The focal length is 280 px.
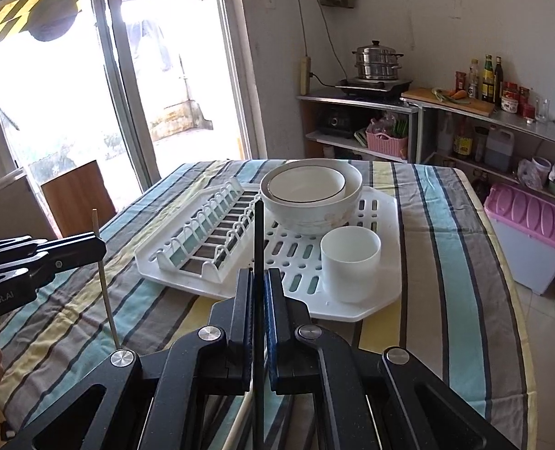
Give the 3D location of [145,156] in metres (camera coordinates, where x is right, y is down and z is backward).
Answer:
(-0.629, -0.324, -1.209)

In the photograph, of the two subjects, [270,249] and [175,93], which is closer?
[270,249]

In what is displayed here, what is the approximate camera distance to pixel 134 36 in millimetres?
2121

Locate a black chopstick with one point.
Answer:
(258,334)

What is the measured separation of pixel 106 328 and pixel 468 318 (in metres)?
0.455

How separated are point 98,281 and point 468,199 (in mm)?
681

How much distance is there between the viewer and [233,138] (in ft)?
5.562

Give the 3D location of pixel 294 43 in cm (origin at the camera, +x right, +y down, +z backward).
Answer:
(11.7, -102.7, -136.2)

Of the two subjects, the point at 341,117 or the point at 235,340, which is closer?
the point at 235,340

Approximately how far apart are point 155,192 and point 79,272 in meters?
0.293

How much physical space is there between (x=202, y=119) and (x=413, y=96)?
2.789 meters

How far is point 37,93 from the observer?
779mm

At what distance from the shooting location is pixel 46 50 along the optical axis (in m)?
0.714

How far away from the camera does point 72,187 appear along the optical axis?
96.6cm

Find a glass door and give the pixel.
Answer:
[98,60]

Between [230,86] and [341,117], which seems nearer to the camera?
[230,86]

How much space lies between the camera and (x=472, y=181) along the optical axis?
1335 mm

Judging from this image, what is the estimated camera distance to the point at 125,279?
0.389 metres

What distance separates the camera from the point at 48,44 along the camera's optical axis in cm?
70.3
